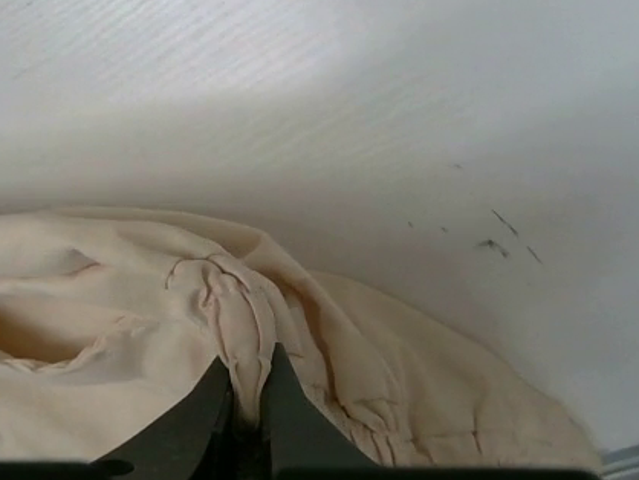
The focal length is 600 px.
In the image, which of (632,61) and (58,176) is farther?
(58,176)

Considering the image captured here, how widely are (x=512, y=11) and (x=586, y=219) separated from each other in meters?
0.090

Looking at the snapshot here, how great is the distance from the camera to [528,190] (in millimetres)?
259

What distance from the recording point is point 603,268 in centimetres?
26.7

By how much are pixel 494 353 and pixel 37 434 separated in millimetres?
239

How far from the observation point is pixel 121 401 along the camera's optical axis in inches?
11.23

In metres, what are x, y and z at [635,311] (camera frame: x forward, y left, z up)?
(0.273, -0.140, -0.032)

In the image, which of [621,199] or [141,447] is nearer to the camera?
[141,447]

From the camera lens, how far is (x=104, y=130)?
26.5 cm

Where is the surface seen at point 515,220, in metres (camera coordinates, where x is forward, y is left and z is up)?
(0.264, -0.084, 0.008)

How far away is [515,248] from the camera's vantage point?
26.8 cm

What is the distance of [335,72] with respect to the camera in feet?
0.820

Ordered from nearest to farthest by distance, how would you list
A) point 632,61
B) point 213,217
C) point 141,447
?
point 141,447
point 632,61
point 213,217

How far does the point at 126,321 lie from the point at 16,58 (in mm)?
124

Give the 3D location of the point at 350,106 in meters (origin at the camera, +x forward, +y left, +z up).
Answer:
(0.254, -0.013, 0.055)

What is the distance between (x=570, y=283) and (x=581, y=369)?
0.045 m

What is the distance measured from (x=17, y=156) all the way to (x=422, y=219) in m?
0.188

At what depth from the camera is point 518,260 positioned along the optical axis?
0.270 metres

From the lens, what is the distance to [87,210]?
275mm

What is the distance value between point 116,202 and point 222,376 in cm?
18.4

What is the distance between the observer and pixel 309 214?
0.271 meters

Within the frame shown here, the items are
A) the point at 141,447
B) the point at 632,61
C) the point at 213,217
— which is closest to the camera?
the point at 141,447
